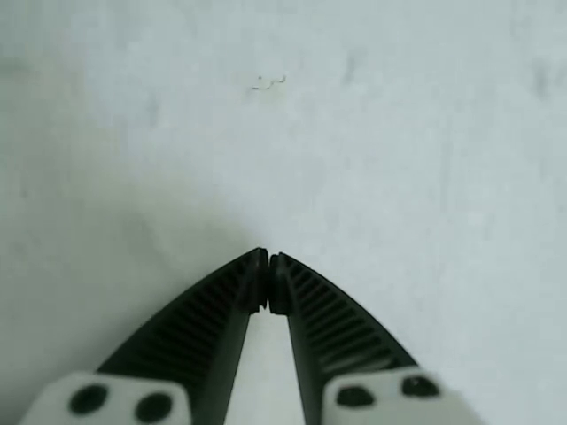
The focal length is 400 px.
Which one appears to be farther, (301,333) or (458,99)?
(458,99)

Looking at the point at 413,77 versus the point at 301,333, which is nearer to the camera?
the point at 301,333

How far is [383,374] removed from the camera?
0.08m

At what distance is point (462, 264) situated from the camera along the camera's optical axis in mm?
157

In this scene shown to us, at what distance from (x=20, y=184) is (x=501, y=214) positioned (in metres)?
0.18

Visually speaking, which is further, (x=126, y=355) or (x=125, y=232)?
(x=125, y=232)

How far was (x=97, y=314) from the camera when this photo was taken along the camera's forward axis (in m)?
0.13

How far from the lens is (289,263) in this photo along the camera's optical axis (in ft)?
0.41

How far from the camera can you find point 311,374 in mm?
85

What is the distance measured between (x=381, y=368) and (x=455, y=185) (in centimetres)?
9.8

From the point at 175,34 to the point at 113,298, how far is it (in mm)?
93

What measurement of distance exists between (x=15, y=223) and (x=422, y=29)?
16.3 cm

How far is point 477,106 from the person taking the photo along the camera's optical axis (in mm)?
161

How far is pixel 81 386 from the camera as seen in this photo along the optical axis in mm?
75

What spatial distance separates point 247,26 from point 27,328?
12.6 cm

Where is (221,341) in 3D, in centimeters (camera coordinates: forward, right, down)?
(9.2, -1.3, 3.1)

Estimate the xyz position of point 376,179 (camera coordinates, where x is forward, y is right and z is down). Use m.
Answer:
(0.152, 0.037, -0.010)

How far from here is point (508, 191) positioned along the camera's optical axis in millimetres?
162

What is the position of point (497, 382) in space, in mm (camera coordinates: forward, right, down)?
(158, 86, 69)

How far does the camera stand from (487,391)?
157mm

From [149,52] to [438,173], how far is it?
0.380 feet
